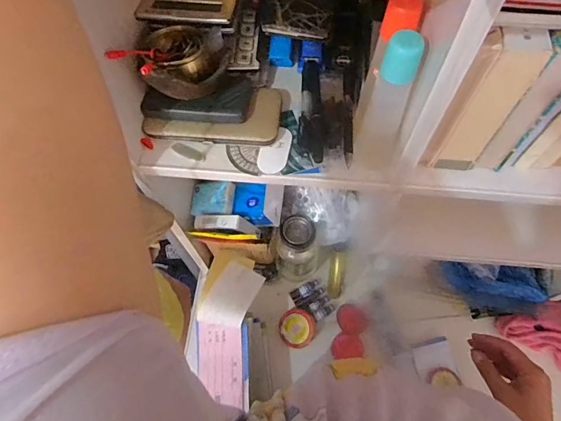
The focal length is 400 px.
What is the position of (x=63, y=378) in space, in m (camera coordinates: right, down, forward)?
(-0.054, 0.041, 0.102)

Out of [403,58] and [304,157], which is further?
[304,157]

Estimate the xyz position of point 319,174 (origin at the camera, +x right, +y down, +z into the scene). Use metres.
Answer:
(0.045, -0.041, 0.456)

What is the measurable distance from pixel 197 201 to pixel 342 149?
0.311m

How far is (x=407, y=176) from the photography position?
444 millimetres

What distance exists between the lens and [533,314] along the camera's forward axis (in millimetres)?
766

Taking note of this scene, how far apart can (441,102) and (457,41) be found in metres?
0.057

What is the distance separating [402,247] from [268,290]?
29.8 centimetres

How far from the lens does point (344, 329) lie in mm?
794

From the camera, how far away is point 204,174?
467mm

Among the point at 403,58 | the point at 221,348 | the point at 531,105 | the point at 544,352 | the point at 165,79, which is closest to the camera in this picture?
the point at 403,58

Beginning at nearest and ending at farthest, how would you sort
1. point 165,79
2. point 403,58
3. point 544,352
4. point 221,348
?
point 403,58, point 165,79, point 221,348, point 544,352

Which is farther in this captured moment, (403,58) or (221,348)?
(221,348)

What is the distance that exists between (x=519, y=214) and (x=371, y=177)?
348 mm

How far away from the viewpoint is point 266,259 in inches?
31.02

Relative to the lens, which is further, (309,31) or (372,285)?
(372,285)

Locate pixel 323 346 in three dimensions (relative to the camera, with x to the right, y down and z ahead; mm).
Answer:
(84, 263, 787)

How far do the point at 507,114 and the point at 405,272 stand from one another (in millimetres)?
500

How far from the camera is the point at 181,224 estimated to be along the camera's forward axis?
25.31 inches

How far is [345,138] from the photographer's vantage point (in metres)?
0.456

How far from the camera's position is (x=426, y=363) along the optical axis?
2.521ft

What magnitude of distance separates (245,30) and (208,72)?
91mm

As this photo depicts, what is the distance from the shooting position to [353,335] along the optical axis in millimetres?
792
